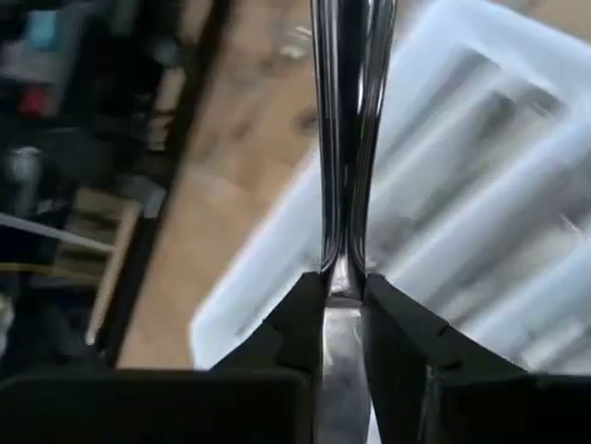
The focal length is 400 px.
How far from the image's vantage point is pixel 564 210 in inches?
9.04

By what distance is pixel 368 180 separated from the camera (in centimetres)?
9.7

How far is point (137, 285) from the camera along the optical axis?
2.180 feet

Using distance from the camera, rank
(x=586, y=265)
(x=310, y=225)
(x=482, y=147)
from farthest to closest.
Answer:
(x=310, y=225), (x=482, y=147), (x=586, y=265)

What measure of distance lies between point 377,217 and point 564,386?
28.2 cm

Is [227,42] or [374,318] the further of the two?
[227,42]

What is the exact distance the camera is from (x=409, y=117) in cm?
33.1

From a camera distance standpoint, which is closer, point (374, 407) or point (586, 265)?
point (374, 407)

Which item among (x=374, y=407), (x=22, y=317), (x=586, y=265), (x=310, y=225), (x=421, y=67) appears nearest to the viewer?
(x=374, y=407)

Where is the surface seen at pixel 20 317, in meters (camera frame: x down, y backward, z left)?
(0.548, -2.259, 1.581)

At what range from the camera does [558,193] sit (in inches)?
9.23

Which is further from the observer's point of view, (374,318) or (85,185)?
(85,185)

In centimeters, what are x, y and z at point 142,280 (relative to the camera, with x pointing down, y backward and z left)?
(9.6, -65.4, 25.3)

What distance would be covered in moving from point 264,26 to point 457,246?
43.3cm

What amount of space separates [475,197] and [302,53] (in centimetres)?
30.6

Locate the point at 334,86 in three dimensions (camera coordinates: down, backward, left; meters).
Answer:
(-0.029, -0.088, -0.008)

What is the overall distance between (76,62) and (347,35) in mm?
905

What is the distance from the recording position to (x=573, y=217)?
0.740 feet

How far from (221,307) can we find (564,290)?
30.2 centimetres

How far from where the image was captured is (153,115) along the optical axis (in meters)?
0.708

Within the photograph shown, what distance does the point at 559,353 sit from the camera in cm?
21.6

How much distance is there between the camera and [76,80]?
2.678ft

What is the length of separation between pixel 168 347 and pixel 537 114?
501mm
